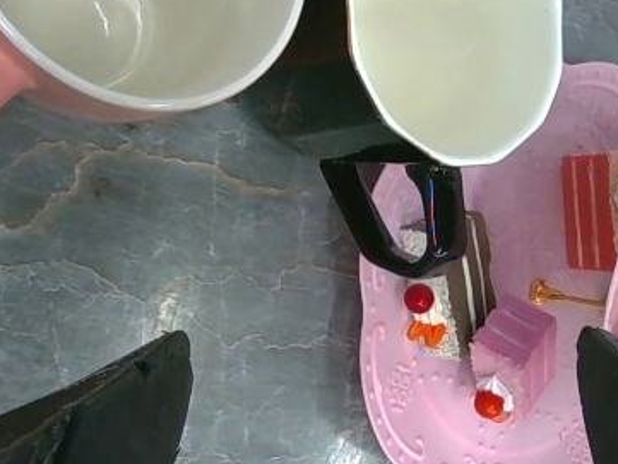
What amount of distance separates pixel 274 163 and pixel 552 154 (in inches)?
6.46

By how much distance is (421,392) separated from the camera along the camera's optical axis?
325mm

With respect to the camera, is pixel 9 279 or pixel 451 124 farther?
pixel 9 279

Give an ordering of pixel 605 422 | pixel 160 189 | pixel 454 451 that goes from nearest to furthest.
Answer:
pixel 605 422
pixel 160 189
pixel 454 451

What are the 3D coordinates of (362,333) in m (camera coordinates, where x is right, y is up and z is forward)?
(0.025, -0.048, 0.315)

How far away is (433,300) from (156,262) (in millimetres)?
121

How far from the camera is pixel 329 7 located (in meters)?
0.182

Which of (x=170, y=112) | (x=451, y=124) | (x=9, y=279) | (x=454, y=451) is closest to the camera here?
(x=170, y=112)

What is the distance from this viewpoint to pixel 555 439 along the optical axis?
37.6 centimetres

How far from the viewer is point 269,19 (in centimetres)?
18.4

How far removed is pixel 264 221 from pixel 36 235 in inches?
3.43

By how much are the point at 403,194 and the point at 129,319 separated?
5.00 inches

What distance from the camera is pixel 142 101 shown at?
0.533 ft

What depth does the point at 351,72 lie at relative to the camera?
18.1cm

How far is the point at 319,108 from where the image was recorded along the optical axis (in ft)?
0.683

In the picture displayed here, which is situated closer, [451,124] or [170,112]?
[170,112]

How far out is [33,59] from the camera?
151 millimetres

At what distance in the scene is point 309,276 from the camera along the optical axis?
0.986ft

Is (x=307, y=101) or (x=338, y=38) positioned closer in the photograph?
(x=338, y=38)

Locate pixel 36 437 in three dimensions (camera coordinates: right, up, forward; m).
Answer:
(-0.036, -0.028, 0.093)

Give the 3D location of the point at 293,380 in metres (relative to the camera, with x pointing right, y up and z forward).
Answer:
(-0.006, -0.066, 0.299)

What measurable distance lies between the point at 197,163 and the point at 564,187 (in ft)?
0.674

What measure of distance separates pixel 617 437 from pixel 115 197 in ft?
0.659
